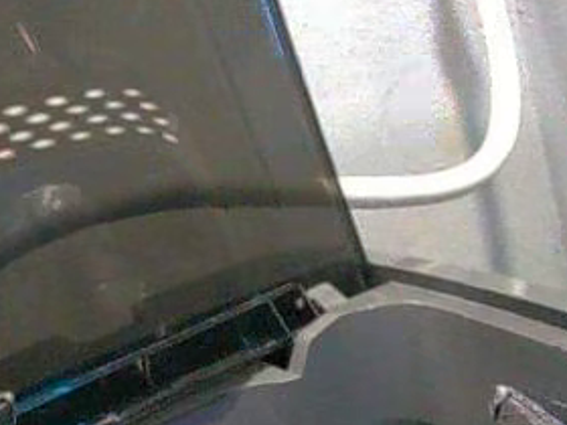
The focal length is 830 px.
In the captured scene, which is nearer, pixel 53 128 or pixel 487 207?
pixel 53 128

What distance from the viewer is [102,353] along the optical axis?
0.422 meters

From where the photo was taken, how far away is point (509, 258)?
767 mm

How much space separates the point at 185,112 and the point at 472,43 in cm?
38.4

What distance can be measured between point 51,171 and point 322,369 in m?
0.171

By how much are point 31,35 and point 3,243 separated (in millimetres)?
101

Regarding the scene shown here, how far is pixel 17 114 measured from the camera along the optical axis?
0.393m

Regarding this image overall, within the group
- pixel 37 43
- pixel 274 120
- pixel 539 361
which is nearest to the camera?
pixel 539 361

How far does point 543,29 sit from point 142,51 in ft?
1.476

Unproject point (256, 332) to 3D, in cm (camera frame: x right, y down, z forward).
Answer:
(-1.5, 6.4, 43.8)

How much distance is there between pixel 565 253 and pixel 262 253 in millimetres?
437

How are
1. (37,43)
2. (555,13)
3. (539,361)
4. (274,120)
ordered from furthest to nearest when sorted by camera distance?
(555,13)
(274,120)
(37,43)
(539,361)

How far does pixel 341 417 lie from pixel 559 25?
0.452 m

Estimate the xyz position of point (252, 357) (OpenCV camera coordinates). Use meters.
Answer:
(-0.017, 0.076, 0.434)

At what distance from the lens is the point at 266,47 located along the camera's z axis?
450 millimetres

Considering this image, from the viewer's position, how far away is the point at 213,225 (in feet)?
1.453

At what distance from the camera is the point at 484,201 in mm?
753

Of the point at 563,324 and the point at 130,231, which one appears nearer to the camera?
the point at 563,324

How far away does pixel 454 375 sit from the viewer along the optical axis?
40.4cm

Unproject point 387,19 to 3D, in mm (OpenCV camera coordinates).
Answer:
(80, -154, 707)

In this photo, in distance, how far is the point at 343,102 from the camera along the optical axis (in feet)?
2.254

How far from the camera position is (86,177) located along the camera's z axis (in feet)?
1.355
